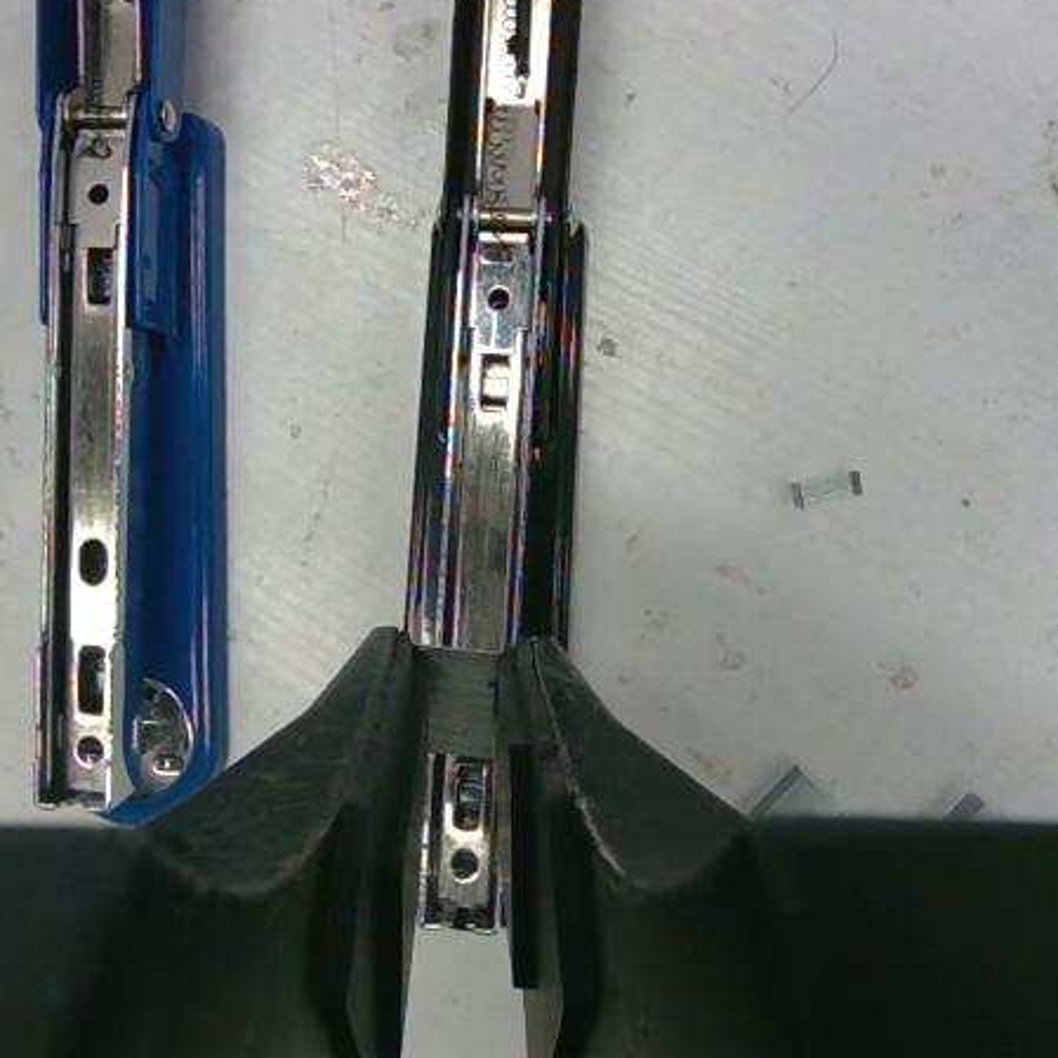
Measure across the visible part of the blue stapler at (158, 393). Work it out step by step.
Real span ≈ 3.6 cm
Edges: (49, 393), (226, 393)
Span in the image = 226 - 49 = 177 px
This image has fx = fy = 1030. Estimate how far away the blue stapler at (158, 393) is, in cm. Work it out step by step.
Depth = focal length * real span / span in the image = 1030 * 3.6 / 177 = 20.9 cm
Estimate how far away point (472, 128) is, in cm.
19.1
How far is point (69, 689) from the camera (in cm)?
20.1
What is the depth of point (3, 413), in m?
0.228
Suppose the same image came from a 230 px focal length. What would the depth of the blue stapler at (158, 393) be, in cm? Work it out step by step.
Depth = focal length * real span / span in the image = 230 * 3.6 / 177 = 4.7 cm
